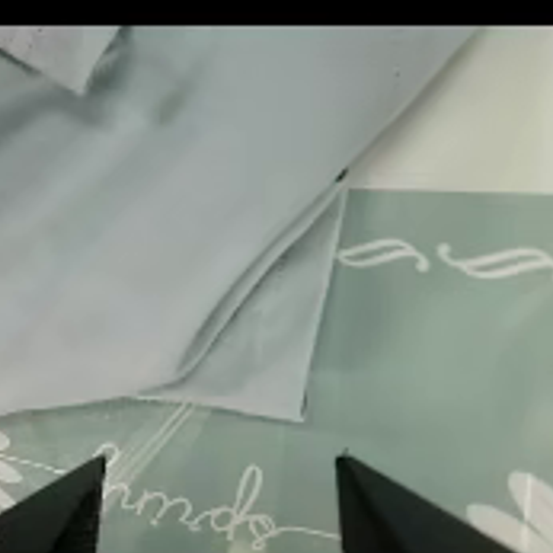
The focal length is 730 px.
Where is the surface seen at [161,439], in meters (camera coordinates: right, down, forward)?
(-0.047, 0.067, 0.294)

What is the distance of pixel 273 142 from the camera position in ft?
0.720

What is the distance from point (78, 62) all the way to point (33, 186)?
52mm

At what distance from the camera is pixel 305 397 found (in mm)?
259

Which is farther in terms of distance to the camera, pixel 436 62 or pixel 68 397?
pixel 68 397

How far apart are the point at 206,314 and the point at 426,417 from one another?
3.25 inches

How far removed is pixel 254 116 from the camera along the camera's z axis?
0.218 m

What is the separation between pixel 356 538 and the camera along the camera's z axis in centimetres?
17.5

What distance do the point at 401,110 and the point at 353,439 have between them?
11.7cm

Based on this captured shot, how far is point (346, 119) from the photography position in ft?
0.686

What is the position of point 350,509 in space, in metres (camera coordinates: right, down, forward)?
(0.018, 0.057, 0.179)

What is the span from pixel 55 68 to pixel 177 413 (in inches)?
5.30

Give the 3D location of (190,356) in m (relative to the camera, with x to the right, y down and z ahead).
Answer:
(-0.032, 0.030, 0.268)

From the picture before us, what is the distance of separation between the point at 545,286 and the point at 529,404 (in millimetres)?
41

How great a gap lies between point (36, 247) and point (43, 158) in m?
0.037

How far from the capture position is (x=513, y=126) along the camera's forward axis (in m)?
0.196

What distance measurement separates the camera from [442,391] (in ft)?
0.784

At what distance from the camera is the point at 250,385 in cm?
26.4

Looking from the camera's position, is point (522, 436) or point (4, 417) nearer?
point (522, 436)

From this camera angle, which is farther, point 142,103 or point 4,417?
point 4,417

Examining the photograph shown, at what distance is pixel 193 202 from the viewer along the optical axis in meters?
0.238
